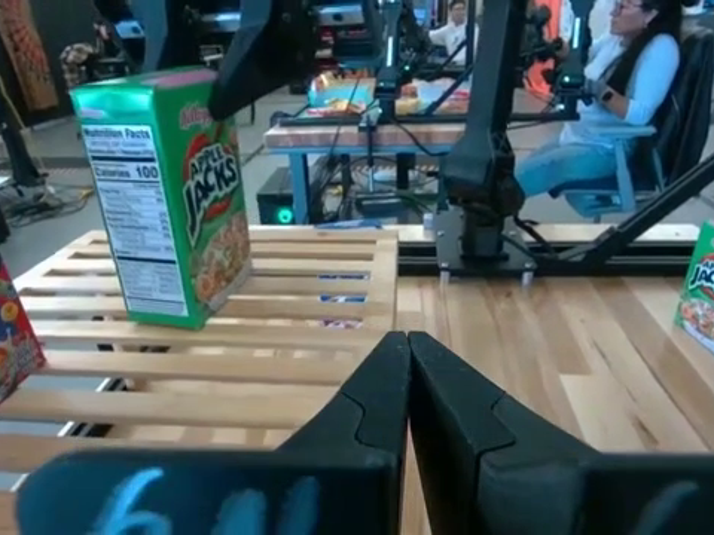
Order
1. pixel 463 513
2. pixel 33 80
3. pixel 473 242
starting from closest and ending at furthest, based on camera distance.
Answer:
pixel 463 513
pixel 473 242
pixel 33 80

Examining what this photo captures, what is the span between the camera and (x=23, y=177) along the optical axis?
11.995 feet

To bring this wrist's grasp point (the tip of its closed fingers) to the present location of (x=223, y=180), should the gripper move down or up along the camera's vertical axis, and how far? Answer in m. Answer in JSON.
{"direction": "up", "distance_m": 0.069}

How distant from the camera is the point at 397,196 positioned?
8.756ft

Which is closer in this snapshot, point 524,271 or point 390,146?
point 524,271

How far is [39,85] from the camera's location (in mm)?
5241

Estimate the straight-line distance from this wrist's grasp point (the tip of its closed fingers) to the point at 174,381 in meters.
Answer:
0.159

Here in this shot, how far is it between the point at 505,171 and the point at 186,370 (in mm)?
469

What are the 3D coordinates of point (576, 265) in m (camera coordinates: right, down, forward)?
(0.292, -0.003, 0.632)

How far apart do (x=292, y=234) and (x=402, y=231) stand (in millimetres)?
437

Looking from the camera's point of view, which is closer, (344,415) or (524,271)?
(344,415)

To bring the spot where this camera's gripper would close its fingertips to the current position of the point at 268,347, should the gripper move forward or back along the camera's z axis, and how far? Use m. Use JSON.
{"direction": "forward", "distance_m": 0.136}

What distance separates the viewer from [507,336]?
52.7 cm

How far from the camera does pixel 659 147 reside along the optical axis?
1.998 meters

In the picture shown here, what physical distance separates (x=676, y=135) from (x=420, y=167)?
1301mm

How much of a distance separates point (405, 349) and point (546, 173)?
87.81 inches

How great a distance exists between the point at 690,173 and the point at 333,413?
0.665 meters

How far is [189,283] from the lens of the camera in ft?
0.822

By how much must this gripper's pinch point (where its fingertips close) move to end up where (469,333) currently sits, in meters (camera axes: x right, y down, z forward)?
(0.114, 0.054, 0.428)

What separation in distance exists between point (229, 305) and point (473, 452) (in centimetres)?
23.8

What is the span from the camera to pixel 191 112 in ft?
0.782

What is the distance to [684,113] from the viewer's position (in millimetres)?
1973

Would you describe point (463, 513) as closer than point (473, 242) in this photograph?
Yes

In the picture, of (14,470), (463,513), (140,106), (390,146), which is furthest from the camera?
(390,146)

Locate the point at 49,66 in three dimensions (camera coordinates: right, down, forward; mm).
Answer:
(-3358, -2205, 5310)

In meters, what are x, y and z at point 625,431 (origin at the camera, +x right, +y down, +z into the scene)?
(0.226, 0.138, 0.396)

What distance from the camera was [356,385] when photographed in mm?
75
